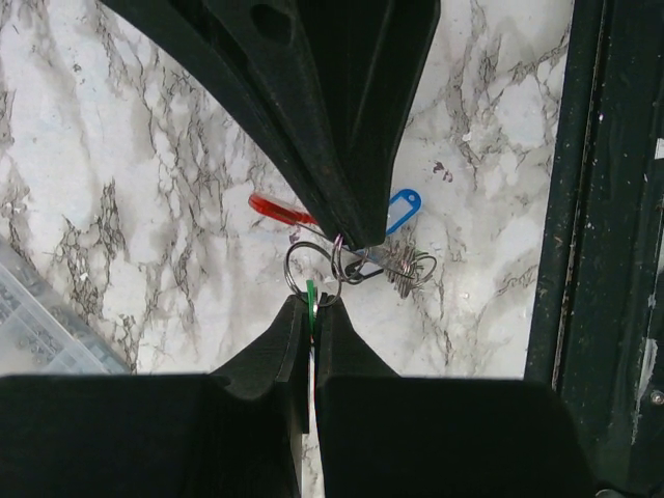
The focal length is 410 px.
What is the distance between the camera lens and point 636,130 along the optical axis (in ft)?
1.079

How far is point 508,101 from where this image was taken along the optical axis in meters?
0.333

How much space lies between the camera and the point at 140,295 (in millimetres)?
366

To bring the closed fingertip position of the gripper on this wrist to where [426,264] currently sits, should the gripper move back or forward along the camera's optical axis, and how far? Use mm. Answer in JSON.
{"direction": "forward", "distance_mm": 197}

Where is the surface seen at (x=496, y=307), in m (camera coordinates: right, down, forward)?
(0.137, 0.046, 0.345)

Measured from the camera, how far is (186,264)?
1.183ft

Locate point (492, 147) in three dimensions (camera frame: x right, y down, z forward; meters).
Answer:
(0.130, -0.088, 0.337)

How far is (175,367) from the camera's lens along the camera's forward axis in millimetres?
368

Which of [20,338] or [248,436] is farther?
[20,338]

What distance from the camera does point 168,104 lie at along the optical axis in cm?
35.3

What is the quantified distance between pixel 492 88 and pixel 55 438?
37.0cm

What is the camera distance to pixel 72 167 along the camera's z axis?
36.2 centimetres

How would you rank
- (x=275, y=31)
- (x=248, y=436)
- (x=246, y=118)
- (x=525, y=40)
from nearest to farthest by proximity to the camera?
(x=248, y=436), (x=275, y=31), (x=246, y=118), (x=525, y=40)

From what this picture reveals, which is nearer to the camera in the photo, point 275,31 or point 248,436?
point 248,436

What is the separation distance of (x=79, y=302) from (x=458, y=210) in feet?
1.146

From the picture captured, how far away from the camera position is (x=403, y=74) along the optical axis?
4.98 inches

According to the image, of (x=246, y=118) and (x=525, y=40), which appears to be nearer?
(x=246, y=118)

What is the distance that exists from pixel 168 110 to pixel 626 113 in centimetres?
38.5

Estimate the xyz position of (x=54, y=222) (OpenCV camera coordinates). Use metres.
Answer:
(-0.256, -0.029, 0.367)

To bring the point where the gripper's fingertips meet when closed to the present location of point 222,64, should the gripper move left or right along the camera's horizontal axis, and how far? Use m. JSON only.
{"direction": "left", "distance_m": 0.020}

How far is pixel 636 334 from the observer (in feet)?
1.106

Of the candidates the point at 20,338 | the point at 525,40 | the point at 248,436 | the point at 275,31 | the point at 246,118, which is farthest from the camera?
the point at 20,338

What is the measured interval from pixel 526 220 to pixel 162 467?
0.356m

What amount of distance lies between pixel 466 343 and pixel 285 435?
0.306 metres

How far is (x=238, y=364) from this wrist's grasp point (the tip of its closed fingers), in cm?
6.6

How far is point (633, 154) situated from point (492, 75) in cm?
13.3

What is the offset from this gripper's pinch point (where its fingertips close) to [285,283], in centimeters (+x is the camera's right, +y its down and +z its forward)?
(-3.7, 0.7, 20.6)
